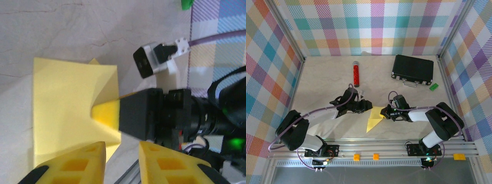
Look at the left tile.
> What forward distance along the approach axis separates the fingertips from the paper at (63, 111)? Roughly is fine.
About 7cm
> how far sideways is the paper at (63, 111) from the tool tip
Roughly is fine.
Left 6cm
